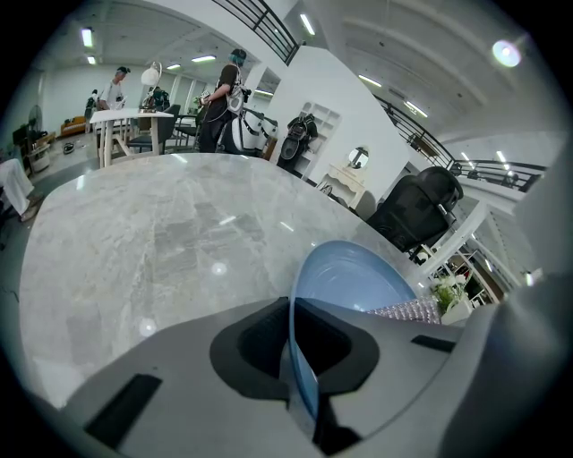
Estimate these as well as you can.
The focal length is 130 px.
Let me know the depth of the surface at (174, 270). Answer in meters. -> Roughly 0.095 m from the viewpoint.
What's the 3D distance the plate @ (358, 282) to the surface at (365, 198)? Answer in meters. -> ~1.432 m
Find the distance between the plate @ (358, 282) and the camera. Answer in meters. -> Roughly 0.170 m from the viewpoint.
how far away is the surface at (252, 250) from the camera in this shot
Answer in meters. -> Its depth is about 0.153 m.
Which is closer: the surface at (365, 198), the surface at (314, 182)? -> Pretty sure it's the surface at (365, 198).
How far does the surface at (410, 198) sit from the surface at (321, 143)? Answer in meters. -> My estimate is 3.127 m.
